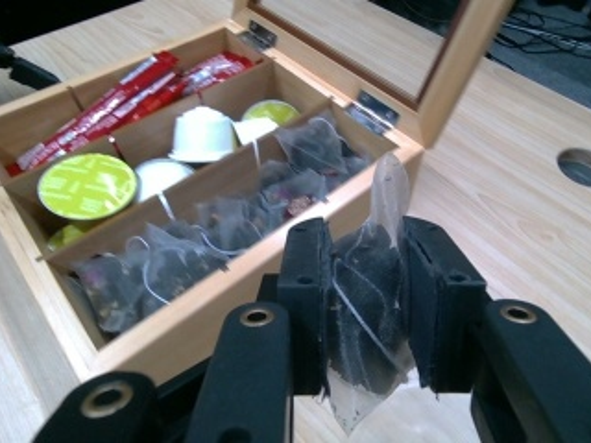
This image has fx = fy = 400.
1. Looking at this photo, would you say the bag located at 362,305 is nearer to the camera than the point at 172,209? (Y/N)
Y
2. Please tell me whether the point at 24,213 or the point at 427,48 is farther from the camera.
point at 427,48
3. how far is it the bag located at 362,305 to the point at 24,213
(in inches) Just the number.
9.8
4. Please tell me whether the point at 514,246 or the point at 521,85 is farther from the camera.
point at 521,85
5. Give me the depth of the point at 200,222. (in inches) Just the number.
10.3
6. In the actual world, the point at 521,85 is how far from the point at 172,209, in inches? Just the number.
15.2
